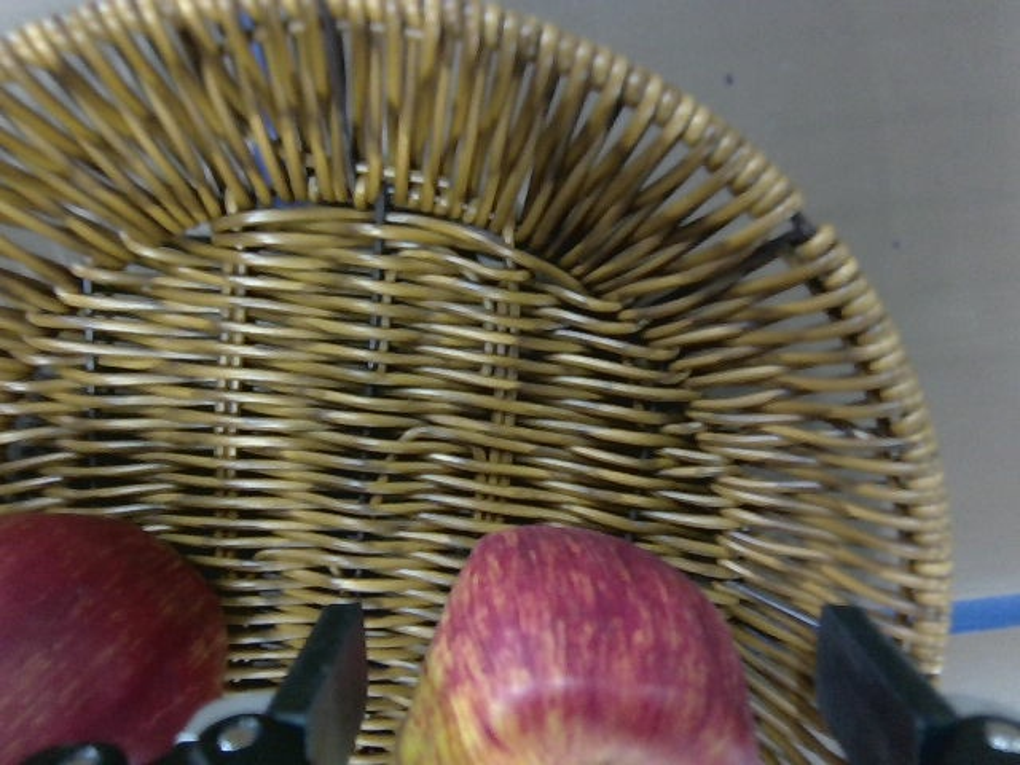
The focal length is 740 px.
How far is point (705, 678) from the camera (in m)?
0.126
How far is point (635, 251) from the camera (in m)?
0.159
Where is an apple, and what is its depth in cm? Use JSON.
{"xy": [579, 652], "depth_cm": 12.3}
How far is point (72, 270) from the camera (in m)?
0.158
